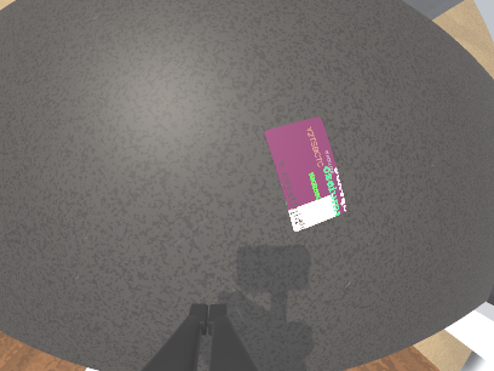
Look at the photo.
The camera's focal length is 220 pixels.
The lateral move that lines the hand up with the surface at (142, 32) is 67 mm to the left.
To point straight at the card seen at (306, 172), the robot's hand shifts in its camera picture up.
The TCP must translate sideways to align with the card seen at (306, 172), by 76 mm to the right.
To center on the surface at (385, 46), the arm must translate right.
Before approaching the surface at (27, 72), the arm must first move 210 mm to the left and 201 mm up.
